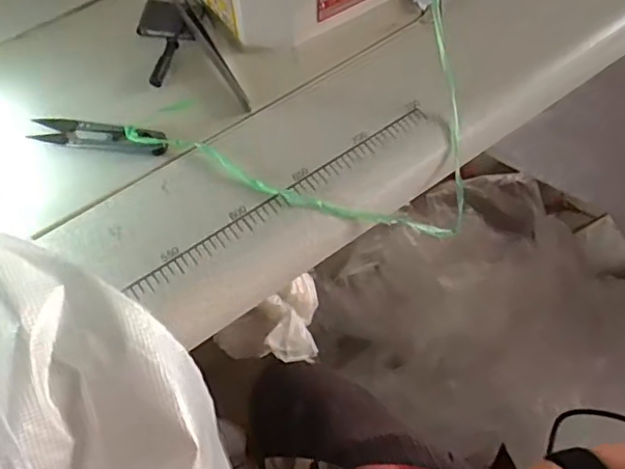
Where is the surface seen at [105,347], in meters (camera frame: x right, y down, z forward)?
(-0.115, 0.062, 0.329)

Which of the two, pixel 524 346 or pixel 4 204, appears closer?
pixel 4 204

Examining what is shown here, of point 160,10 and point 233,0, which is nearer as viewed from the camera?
point 233,0

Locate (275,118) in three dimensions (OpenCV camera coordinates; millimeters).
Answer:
(-26, -81, 416)

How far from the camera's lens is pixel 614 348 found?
736 mm

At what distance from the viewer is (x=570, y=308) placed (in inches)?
30.19

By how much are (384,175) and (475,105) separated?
0.347 ft

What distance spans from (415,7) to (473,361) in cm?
49.1

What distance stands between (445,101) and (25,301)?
29.4 cm

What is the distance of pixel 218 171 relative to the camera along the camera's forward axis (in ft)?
1.277

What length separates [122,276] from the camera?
0.355 metres

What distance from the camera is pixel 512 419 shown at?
754 millimetres

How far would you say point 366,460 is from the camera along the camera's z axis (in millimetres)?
468

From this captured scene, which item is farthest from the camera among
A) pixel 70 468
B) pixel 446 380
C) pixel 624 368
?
pixel 446 380

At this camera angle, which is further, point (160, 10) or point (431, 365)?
point (431, 365)

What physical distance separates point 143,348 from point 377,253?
1.919 feet

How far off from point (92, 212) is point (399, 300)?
0.550 metres

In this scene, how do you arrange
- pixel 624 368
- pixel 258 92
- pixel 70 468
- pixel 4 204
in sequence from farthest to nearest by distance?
pixel 624 368, pixel 258 92, pixel 4 204, pixel 70 468

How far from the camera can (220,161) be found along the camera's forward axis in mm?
392

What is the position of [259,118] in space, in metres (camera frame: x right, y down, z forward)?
(-0.037, -0.081, 0.415)

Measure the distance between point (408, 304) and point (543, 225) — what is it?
0.211 metres

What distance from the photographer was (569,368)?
0.749m

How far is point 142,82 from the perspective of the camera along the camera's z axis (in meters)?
0.435
